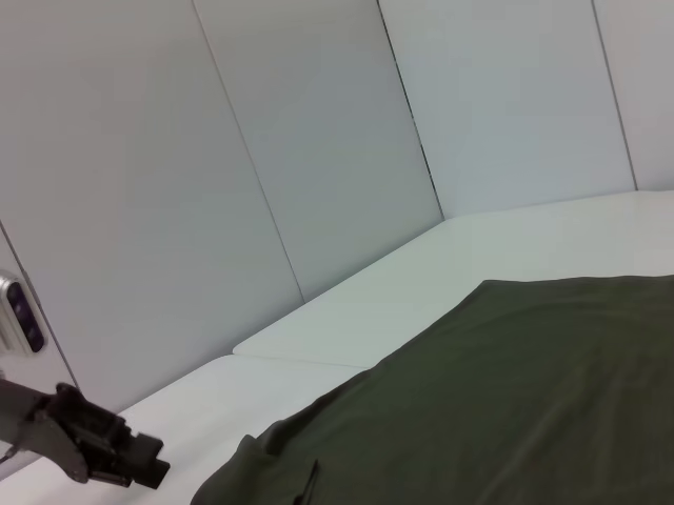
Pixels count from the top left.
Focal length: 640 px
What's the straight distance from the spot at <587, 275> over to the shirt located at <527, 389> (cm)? 27.2 cm
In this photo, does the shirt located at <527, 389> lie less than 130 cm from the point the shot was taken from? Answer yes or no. yes
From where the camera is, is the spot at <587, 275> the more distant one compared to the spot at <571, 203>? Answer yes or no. no
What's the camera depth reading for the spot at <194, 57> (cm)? 101.4 cm
